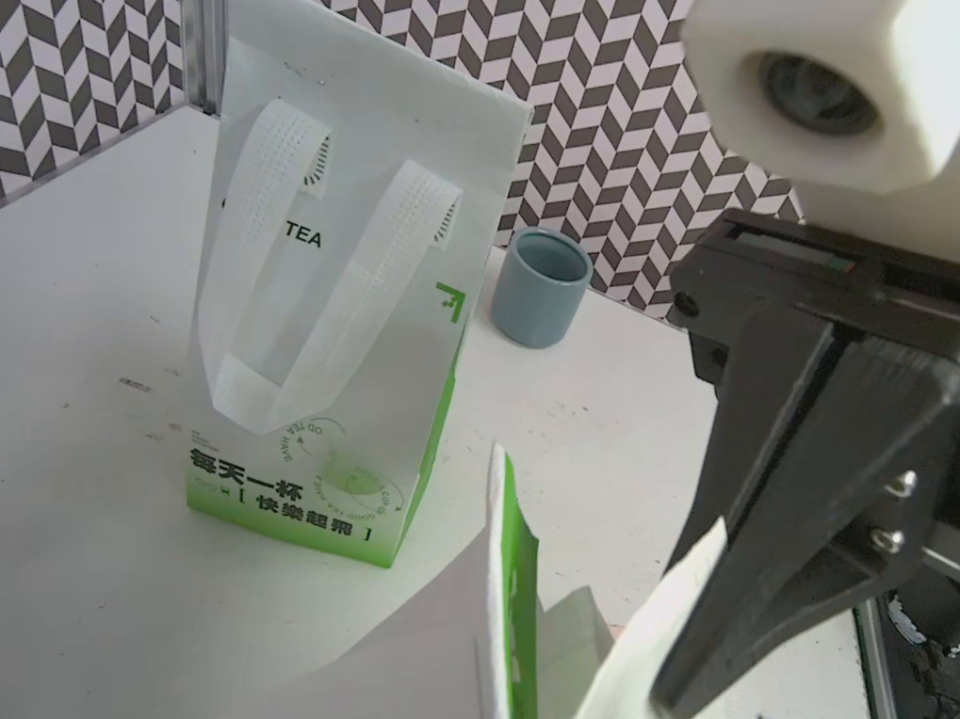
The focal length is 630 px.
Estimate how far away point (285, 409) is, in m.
0.287
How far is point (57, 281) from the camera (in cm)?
42.9
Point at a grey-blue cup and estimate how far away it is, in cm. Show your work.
Position in the image: (545, 275)
Endpoints: (523, 344), (559, 232)
Size in pixels = sqrt((559 - 523)^2 + (344 - 232)^2) = 118 px
Actual size ≈ 10.0 cm
Depth = focal length * actual size / size in pixels = 630 * 10.0 / 118 = 53.4 cm
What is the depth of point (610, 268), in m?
0.737
